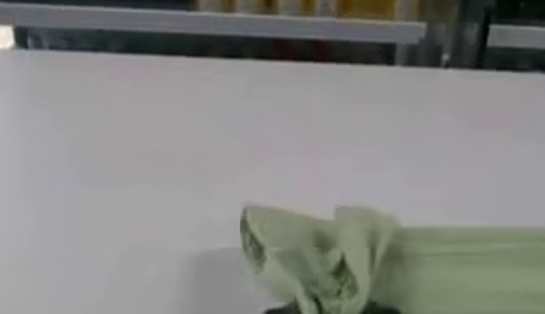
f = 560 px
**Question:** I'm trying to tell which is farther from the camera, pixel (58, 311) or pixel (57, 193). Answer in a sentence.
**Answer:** Ranking pixel (58, 311) and pixel (57, 193) by depth, the farther comes out as pixel (57, 193).

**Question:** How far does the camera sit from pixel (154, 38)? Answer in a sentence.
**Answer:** The scene depth at pixel (154, 38) is 1.336 m.

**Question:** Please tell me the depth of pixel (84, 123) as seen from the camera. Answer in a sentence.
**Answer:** In this image, the depth of pixel (84, 123) is roughly 0.415 m.

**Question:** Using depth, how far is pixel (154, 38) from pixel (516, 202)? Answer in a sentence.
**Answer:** The distance from pixel (154, 38) to pixel (516, 202) is 1.125 m.

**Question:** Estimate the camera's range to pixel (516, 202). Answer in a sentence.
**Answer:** The camera is separated from pixel (516, 202) by 0.338 m.

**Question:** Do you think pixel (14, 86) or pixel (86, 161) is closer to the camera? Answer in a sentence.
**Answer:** For pixel (14, 86) versus pixel (86, 161), closer to the camera is pixel (86, 161).

